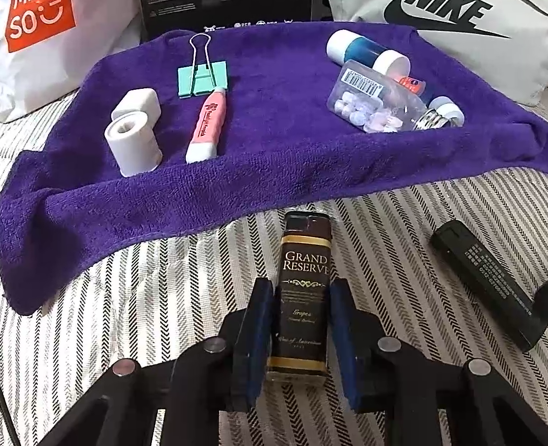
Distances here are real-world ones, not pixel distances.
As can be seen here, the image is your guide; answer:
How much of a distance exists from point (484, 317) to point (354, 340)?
83 mm

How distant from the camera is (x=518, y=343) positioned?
0.097m

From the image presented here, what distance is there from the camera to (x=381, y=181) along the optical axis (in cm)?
15.4

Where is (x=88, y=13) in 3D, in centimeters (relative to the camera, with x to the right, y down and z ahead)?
(-19.7, -20.8, 20.8)

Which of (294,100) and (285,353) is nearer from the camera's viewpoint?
(285,353)

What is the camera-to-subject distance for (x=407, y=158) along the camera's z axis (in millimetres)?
143

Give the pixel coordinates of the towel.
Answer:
(256, 144)

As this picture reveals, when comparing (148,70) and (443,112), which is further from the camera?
(148,70)

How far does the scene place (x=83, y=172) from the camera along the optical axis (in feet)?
0.539

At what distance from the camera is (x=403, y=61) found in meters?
0.205

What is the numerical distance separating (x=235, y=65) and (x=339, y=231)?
0.201 m

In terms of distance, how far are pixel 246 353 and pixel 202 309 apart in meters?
0.053

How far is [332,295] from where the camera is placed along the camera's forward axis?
0.112m

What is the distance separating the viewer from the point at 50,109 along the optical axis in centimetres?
25.7

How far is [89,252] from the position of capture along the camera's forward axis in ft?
0.460

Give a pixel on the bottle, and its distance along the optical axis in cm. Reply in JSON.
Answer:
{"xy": [305, 293], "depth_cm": 11.9}

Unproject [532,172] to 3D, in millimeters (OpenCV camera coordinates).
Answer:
(201, -38, 169)

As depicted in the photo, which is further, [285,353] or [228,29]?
[228,29]

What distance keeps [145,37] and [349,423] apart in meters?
0.409
